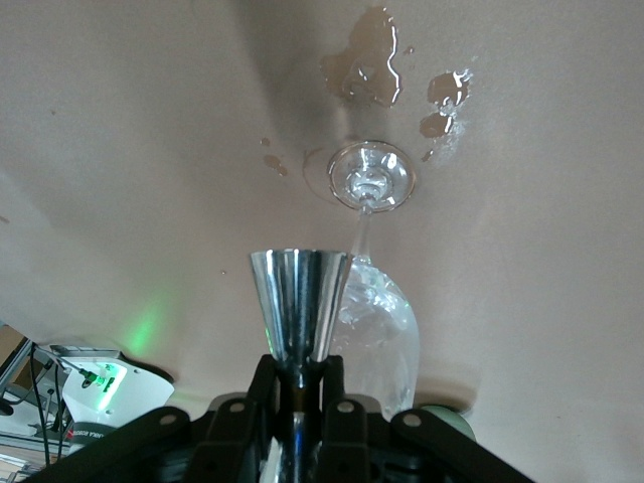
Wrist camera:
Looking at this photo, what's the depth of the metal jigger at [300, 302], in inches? 5.3 inches
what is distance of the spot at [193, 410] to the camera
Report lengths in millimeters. 927 millimeters
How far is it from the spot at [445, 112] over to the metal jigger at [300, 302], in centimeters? 18.5 centimeters
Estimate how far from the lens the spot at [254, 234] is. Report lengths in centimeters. 38.6 centimeters
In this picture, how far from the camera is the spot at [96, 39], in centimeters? 25.8 centimeters
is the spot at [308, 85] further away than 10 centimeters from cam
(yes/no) Yes
